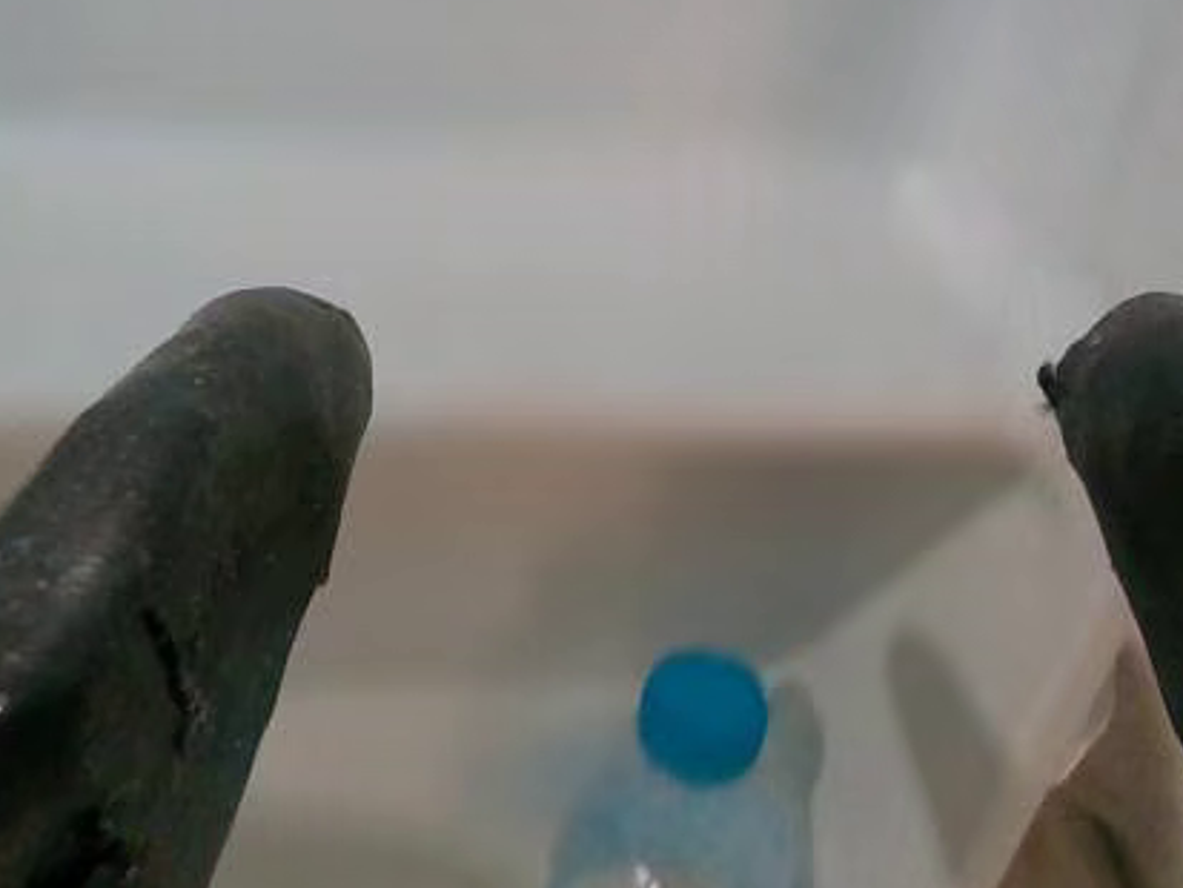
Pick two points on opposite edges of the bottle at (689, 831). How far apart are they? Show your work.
Actual size ≈ 5.7 cm
Opposite edges: (566, 824), (812, 838)
Size in pixels = √((812 - 566)² + (838 - 824)²) = 246 px
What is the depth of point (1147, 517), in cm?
8.7
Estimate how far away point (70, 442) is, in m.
0.069
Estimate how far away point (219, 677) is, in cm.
6.9
